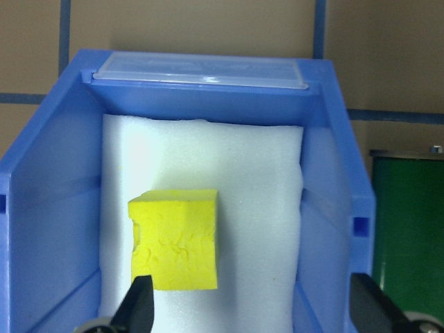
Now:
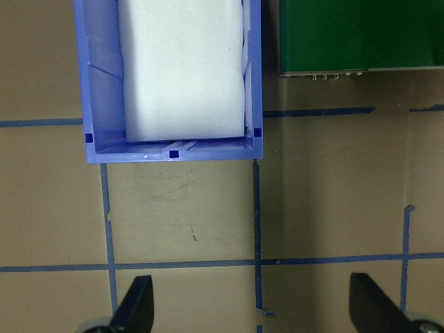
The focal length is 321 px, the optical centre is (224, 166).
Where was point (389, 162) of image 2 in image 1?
out of view
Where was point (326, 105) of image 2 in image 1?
out of view
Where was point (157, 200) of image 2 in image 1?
out of view
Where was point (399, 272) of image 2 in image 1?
out of view
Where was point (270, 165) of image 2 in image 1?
out of view
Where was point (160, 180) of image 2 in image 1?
out of view
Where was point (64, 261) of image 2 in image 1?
out of view
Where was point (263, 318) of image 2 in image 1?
out of view
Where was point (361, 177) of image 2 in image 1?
out of view
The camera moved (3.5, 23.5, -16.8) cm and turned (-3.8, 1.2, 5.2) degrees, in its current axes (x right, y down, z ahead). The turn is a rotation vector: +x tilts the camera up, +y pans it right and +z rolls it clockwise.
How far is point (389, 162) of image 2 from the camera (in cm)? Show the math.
In image 1: out of view, so can't triangulate
Depth by eye: about 47.7 cm
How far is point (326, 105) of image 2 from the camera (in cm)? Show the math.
In image 1: out of view, so can't triangulate
Depth by eye: about 47.1 cm
